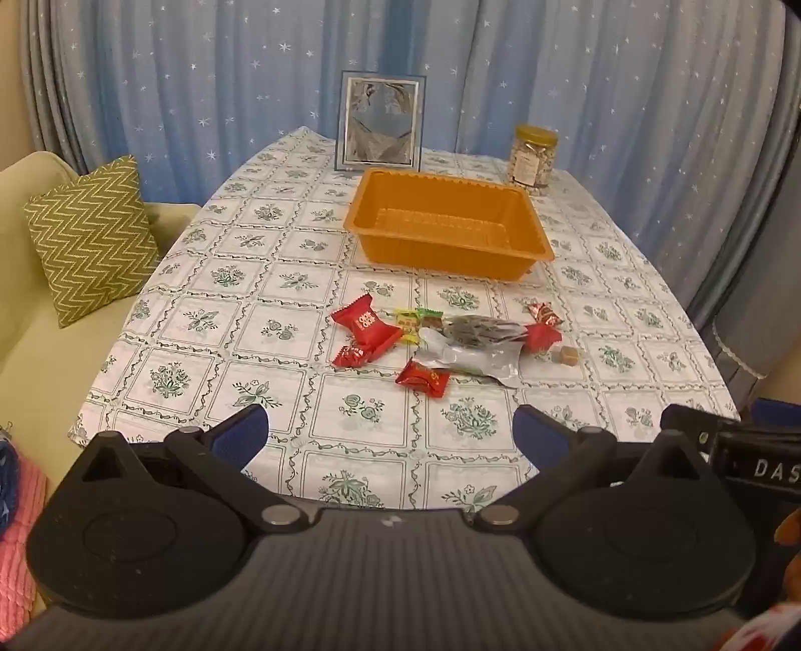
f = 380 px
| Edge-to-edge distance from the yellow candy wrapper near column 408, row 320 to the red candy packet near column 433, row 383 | 4 cm |
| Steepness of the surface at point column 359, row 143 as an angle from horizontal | 66 degrees |
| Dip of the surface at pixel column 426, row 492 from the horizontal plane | 0 degrees |
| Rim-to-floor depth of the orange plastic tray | 6 cm |
